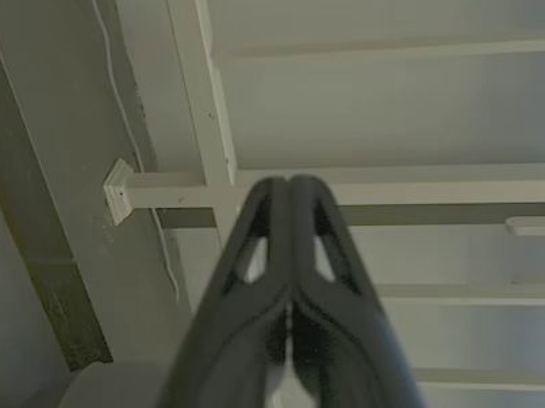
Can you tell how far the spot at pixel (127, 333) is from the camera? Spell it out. One thousand thirty-five millimetres.
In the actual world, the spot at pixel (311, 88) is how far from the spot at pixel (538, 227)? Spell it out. Four hundred twenty-three millimetres.
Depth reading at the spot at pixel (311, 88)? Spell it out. One thousand ninety-one millimetres.
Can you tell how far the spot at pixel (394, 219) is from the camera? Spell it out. One thousand one hundred forty-three millimetres.
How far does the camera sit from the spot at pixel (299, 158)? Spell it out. One thousand one hundred sixty-five millimetres.
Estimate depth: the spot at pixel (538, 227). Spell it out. One thousand twenty-eight millimetres.
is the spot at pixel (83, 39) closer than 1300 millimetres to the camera Yep.
